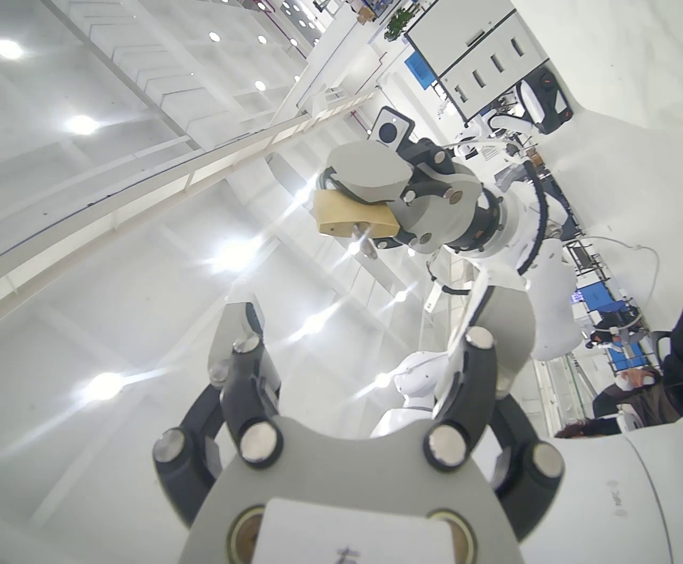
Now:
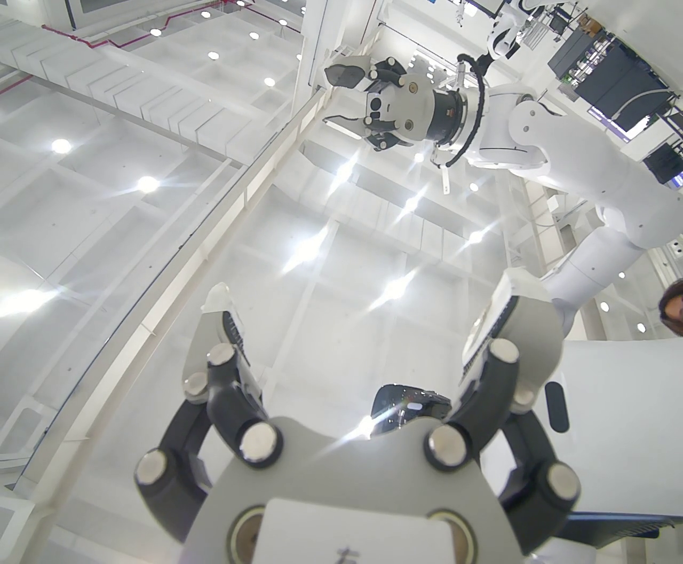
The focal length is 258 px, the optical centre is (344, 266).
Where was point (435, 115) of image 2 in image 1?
moved
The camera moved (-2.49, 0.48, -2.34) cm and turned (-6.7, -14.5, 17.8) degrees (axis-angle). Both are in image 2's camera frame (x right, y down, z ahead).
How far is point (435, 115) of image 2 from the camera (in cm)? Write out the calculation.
Match in image 1: it moved, so can't triangulate
Depth by eye: about 30.0 cm
